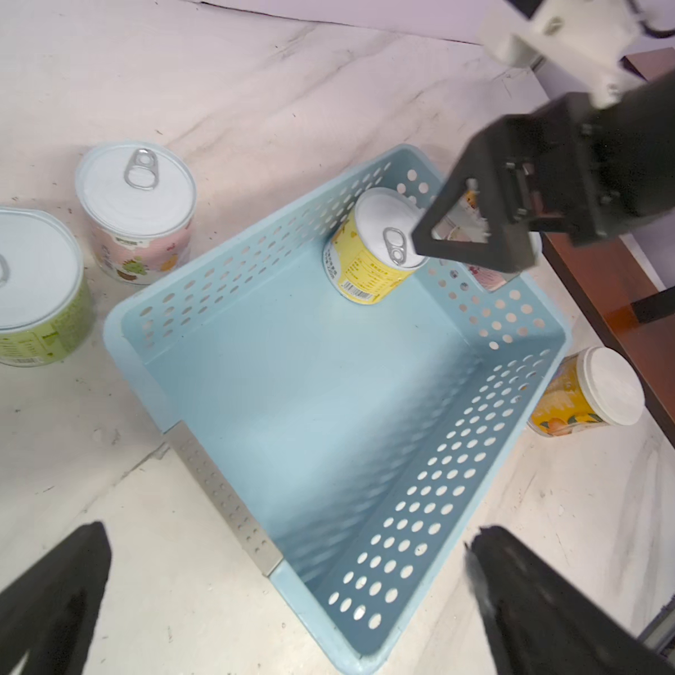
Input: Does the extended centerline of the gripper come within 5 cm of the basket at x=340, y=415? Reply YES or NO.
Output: NO
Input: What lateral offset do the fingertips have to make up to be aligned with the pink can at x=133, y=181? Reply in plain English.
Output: It comes to 10.8 cm left.
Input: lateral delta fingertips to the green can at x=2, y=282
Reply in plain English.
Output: Close to 15.8 cm left.
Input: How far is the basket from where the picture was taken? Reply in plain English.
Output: The depth is 30.7 cm.
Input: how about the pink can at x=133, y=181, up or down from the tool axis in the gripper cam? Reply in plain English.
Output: The gripper should go up.
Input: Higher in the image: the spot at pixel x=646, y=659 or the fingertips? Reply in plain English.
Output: In the image, the fingertips appear higher than the spot at pixel x=646, y=659.
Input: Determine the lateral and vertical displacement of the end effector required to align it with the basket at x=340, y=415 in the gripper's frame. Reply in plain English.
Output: It's 3.6 cm right and 10.7 cm down in the gripper's frame.
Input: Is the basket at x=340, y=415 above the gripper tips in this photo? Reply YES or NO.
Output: YES.
